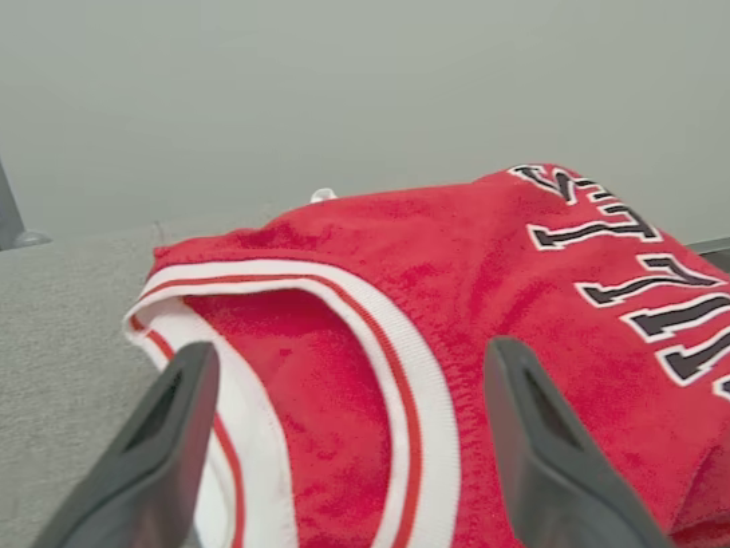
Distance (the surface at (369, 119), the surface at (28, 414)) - 53.2 centimeters
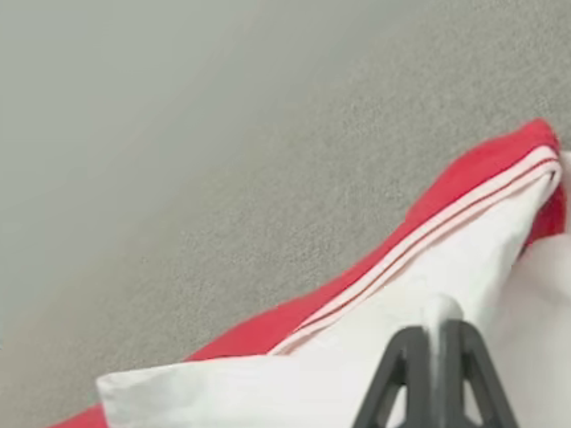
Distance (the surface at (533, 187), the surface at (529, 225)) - 1.2 centimeters
